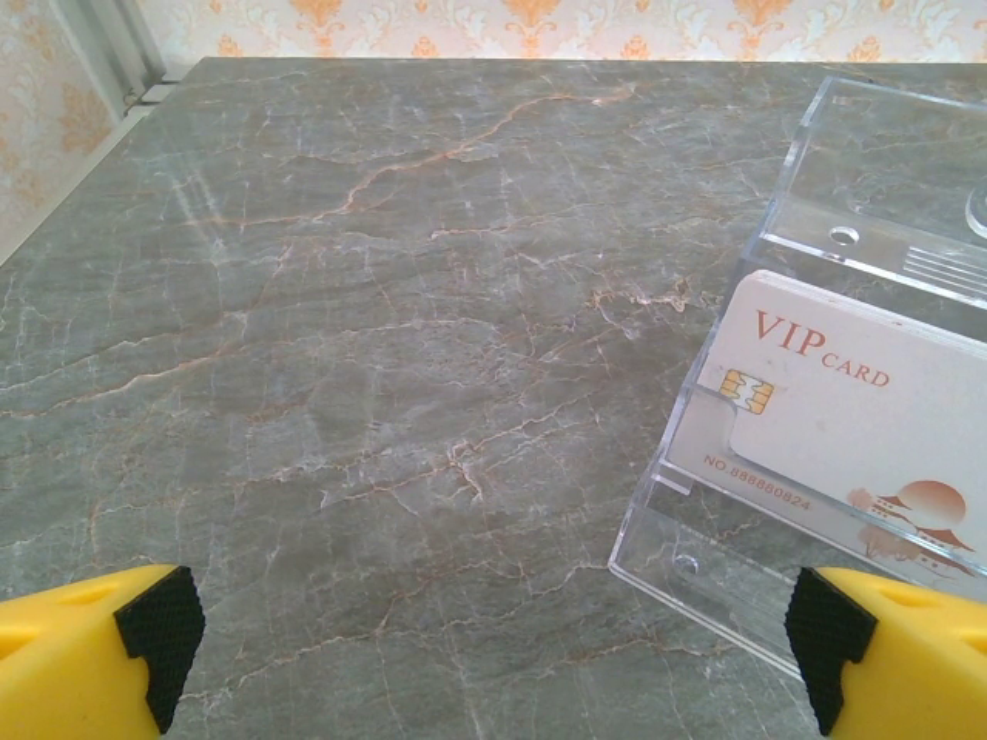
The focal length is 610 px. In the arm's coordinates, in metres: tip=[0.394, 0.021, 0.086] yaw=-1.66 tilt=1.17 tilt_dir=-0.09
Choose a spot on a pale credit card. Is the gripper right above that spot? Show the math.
Pale credit card: at (858, 400)
Going straight down, the gripper lands at: (500, 709)
Gap right in the picture ≈ 0.082 m
Gap up in the picture ≈ 0.050 m
Picture right, in the arm's axes = (cos(yaw), sin(yaw)) = (cos(-1.66), sin(-1.66)) = (-0.089, -0.996)
Picture up, in the arm's axes = (-sin(yaw), cos(yaw)) = (0.996, -0.089)
Move = gap right × picture right + gap up × picture up = 0.082 × (-0.089, -0.996) + 0.050 × (0.996, -0.089) = (0.043, -0.086) m
New position = tip + move = (0.394, 0.021) + (0.043, -0.086) = (0.437, -0.065) m
Distance to move = √(0.043² + (-0.086)²) = 0.096 m
Lined up (within 0.02 m)? 0.096 ≥ 0.02, so no
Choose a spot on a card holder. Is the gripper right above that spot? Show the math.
Card holder: at (683, 546)
Going straight down, the gripper lands at: (500, 709)
Gap right in the picture ≈ 0.053 m
Gap up in the picture ≈ 0.042 m
Picture right, in the arm's axes = (cos(yaw), sin(yaw)) = (cos(-1.66), sin(-1.66)) = (-0.089, -0.996)
Picture up, in the arm's axes = (-sin(yaw), cos(yaw)) = (0.996, -0.089)
Move = gap right × picture right + gap up × picture up = 0.053 × (-0.089, -0.996) + 0.042 × (0.996, -0.089) = (0.037, -0.057) m
New position = tip + move = (0.394, 0.021) + (0.037, -0.057) = (0.431, -0.036) m
Distance to move = √(0.037² + (-0.057)²) = 0.068 m
Lined up (within 0.02 m)? 0.068 ≥ 0.02, so no
